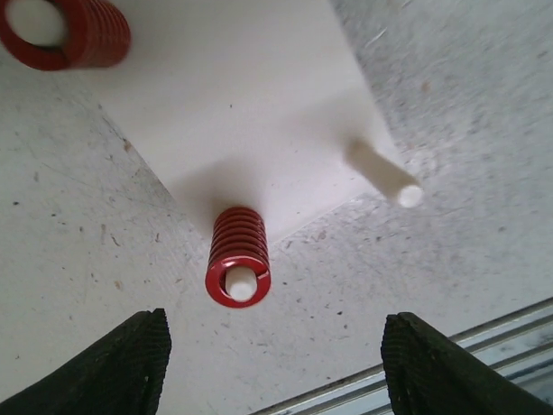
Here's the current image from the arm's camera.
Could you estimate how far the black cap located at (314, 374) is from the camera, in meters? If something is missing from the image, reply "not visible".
not visible
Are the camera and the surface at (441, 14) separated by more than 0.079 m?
Yes
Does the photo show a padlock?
No
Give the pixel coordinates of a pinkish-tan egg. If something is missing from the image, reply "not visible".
not visible
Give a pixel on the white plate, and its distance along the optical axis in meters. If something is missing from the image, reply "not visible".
(253, 78), 0.18 m
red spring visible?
Yes
